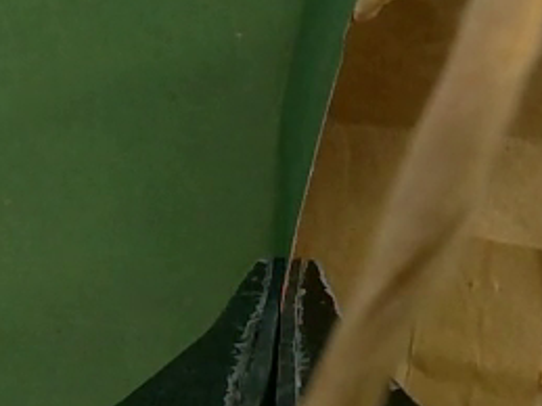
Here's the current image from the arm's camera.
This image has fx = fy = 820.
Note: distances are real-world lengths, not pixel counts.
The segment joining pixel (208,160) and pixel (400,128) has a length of 3.5 inches.
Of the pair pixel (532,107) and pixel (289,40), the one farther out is pixel (532,107).
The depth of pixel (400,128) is 9.7 inches.
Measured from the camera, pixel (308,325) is 4.3 inches away.
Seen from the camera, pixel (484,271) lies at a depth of 9.3 inches.
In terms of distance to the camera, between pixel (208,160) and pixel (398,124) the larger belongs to pixel (398,124).
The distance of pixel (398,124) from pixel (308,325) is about 5.7 inches.
